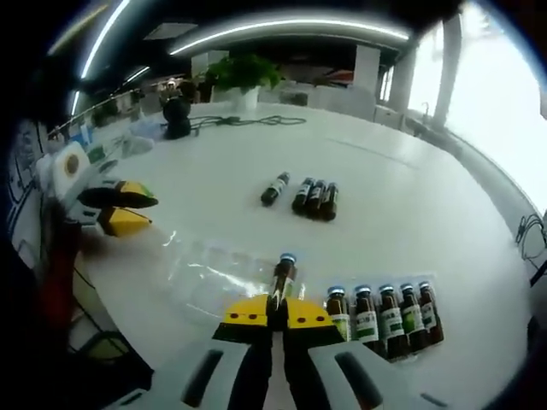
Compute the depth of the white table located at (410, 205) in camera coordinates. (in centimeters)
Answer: 26.2 centimetres
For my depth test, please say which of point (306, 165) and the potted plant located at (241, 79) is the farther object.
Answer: the potted plant located at (241, 79)
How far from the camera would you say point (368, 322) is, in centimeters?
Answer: 10.9 centimetres
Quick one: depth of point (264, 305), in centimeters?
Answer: 9.0 centimetres
